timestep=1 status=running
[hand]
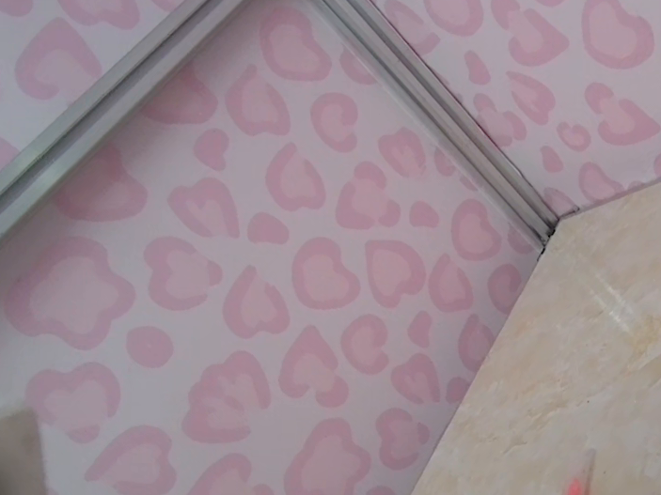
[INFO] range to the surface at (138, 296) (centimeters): 65.2
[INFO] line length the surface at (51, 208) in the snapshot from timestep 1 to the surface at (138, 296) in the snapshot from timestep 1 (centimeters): 9.0
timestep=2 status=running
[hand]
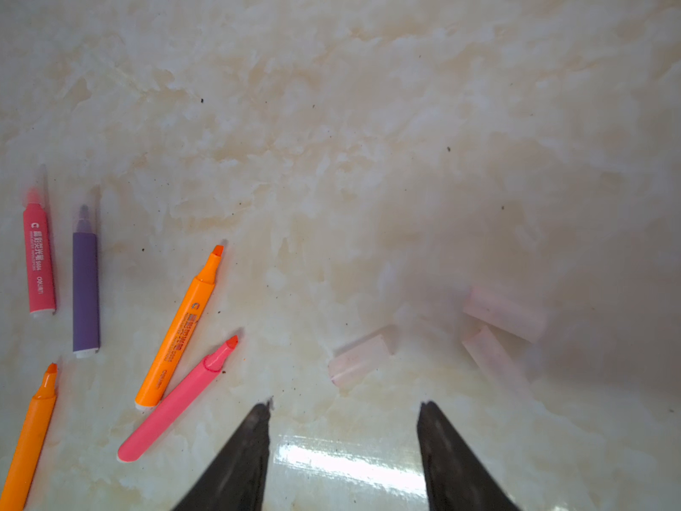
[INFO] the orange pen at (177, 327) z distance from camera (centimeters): 20.0
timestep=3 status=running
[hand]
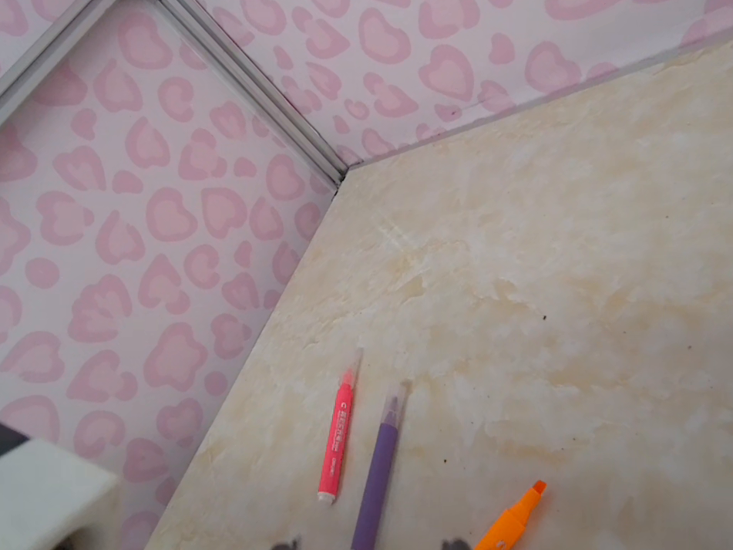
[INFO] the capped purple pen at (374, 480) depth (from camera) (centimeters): 40.2
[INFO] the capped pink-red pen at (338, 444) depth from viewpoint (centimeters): 45.7
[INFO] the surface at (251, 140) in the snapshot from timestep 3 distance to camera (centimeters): 81.0
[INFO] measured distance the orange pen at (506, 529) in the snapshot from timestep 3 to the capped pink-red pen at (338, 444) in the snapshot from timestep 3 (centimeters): 18.4
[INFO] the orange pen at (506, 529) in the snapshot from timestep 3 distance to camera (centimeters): 30.8
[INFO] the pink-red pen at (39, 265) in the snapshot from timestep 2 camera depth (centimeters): 26.2
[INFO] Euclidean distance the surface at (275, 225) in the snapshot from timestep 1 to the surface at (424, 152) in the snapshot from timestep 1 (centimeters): 19.6
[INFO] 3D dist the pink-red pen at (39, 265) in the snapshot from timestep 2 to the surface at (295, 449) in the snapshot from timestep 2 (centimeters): 28.1
